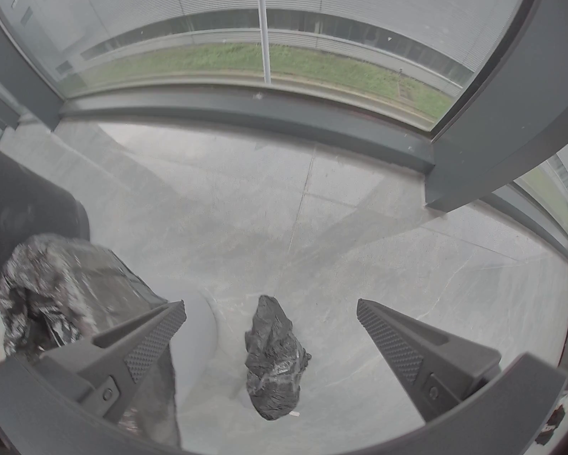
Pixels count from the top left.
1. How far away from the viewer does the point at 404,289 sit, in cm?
around 30.6 centimetres
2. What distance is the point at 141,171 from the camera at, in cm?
around 33.5 centimetres
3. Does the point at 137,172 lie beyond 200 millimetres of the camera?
yep
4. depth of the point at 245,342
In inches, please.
around 11.1 inches
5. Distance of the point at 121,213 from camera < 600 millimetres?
yep
